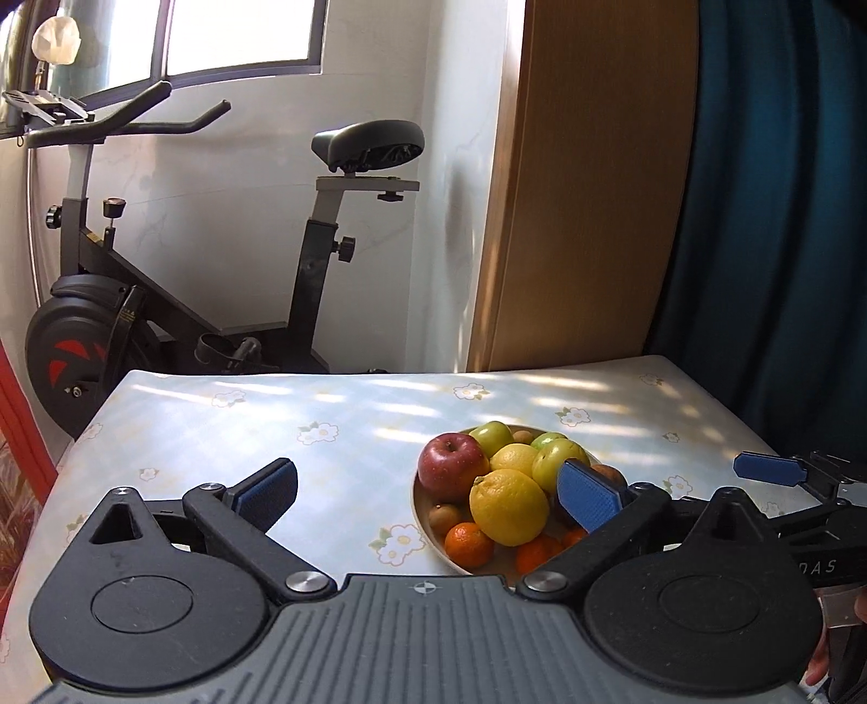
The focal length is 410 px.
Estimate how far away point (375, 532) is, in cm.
32.5
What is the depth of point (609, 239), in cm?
53.2
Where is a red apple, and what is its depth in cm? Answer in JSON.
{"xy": [453, 460], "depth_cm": 32.5}
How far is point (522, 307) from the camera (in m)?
0.564
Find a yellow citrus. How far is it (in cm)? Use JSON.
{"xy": [507, 504], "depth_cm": 27.5}
